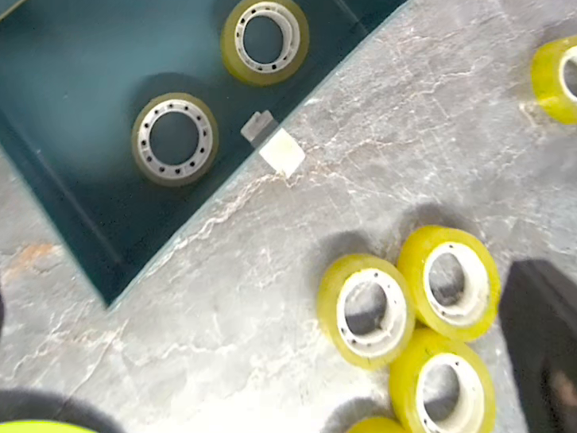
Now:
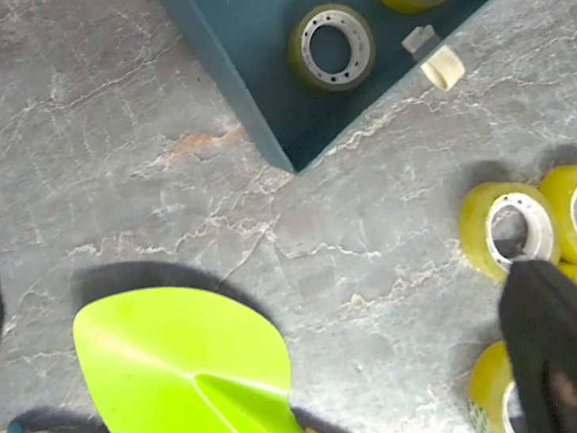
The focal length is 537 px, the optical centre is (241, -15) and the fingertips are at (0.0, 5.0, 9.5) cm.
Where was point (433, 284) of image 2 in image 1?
[291, 370]
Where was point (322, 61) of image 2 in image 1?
[165, 153]
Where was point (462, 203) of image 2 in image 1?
[319, 281]
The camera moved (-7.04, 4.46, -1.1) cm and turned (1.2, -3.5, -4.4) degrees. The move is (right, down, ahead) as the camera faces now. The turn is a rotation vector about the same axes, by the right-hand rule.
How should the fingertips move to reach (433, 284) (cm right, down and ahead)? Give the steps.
Match in image 1: (291, 370)
Lens distortion: small
With the camera's turn undone = (291, 370) rotated by (-1.2, 3.5, 4.4) degrees = (294, 394)
Parallax in x = 294 - 433 = -139 px
Pixels from centre = 294 - 241 = 53 px
Depth = (focal length * move right - pixels from centre * move ahead) / parallax = (537 * (-7.04) - 53 * (-1.1)) / (-139) = (-3780.48 - (-58.3)) / (-139) = -3722.18 / (-139) = 26.8 cm
Right of the camera: about 9.6 cm
Down from the camera: about 14.0 cm
From the fingertips = (right, down, depth) - fingertips = (9.6, 14.0, 26.8) - (0.0, 5.0, 9.5) = (9.6, 9.0, 17.3) cm
Between the fingers? no
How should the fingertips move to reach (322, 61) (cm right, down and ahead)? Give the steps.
Match in image 1: (165, 153)
Lens distortion: small
With the camera's turn undone = (165, 153) rotated by (-1.2, 3.5, 4.4) degrees = (185, 159)
Parallax in x = 185 - 322 = -137 px
Pixels from centre = 185 - 241 = -56 px
Depth = (focal length * move right - pixels from centre * move ahead) / parallax = (537 * (-7.04) - (-56) * (-1.1)) / (-137) = (-3780.48 - 61.6) / (-137) = -3842.08 / (-137) = 28.0 cm
Right of the camera: about 4.2 cm
Down from the camera: about 3.7 cm
From the fingertips = (right, down, depth) - fingertips = (4.2, 3.7, 28.0) - (0.0, 5.0, 9.5) = (4.2, -1.3, 18.5) cm
Between the fingers? no
